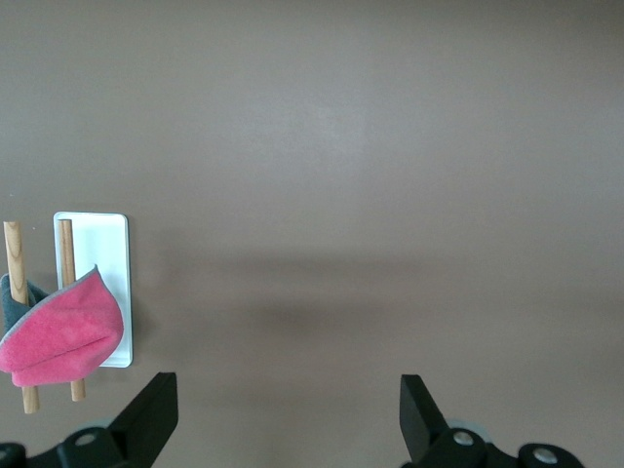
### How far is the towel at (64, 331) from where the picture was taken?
17.6 inches

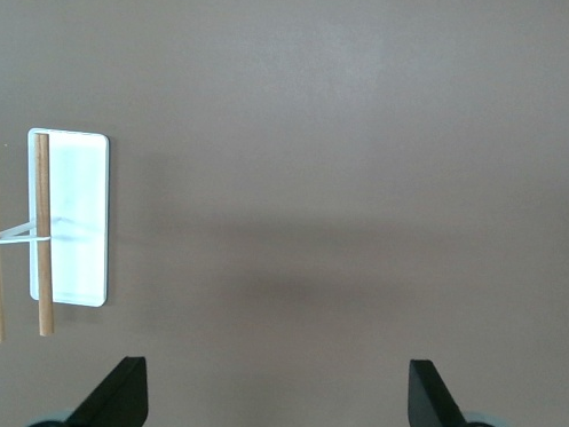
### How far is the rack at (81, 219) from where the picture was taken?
24.1 inches

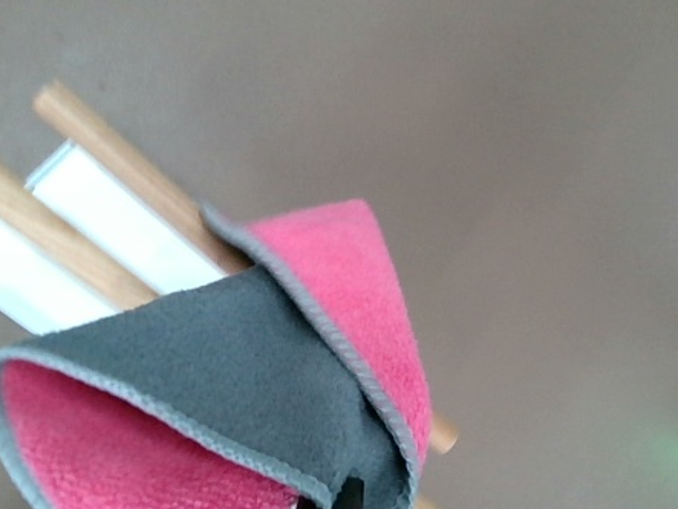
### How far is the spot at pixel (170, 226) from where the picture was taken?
9.9 inches

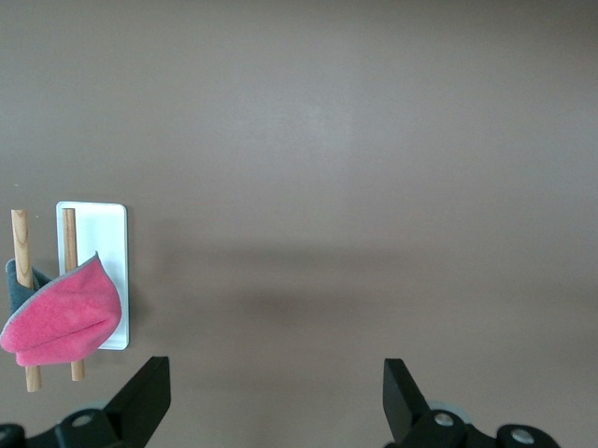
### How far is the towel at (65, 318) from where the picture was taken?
17.8 inches

